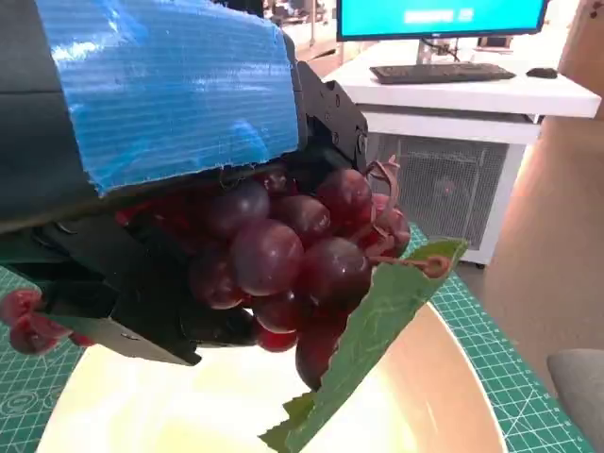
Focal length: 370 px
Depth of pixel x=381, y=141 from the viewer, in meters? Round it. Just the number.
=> 1.20
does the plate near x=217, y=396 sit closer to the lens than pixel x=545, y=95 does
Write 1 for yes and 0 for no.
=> 1
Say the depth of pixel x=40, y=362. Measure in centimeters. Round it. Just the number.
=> 29
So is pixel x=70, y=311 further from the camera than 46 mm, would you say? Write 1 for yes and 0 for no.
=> 1
